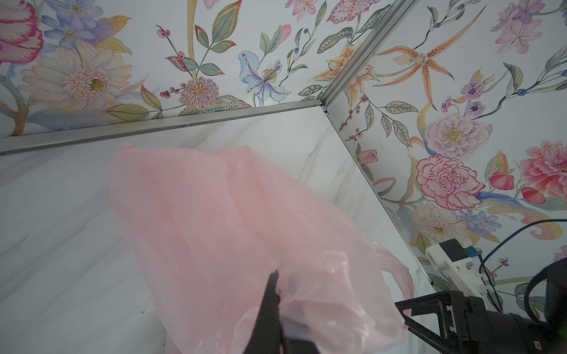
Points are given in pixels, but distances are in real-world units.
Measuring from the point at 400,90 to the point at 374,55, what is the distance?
5.14 inches

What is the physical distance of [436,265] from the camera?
316mm

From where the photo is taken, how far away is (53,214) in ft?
0.95

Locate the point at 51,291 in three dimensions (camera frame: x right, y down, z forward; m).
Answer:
(-0.298, 0.146, 0.259)

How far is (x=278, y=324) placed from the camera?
0.234 ft

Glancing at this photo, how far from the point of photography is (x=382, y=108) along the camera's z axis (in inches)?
24.64

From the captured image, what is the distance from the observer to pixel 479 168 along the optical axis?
1.601 feet

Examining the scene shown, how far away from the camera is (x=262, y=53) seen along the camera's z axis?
462 millimetres

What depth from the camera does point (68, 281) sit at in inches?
10.59

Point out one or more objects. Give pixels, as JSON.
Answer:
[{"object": "plastic bag", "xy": [230, 214]}]

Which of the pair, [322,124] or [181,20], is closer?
[181,20]

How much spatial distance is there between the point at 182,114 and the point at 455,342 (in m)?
0.59

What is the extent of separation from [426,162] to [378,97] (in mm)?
231

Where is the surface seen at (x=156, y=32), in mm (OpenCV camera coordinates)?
(-198, -209, 318)

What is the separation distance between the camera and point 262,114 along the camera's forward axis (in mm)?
580

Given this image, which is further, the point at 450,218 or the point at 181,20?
the point at 450,218

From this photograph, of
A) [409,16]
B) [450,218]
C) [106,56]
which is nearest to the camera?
[106,56]

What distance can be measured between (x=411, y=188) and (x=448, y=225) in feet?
0.43
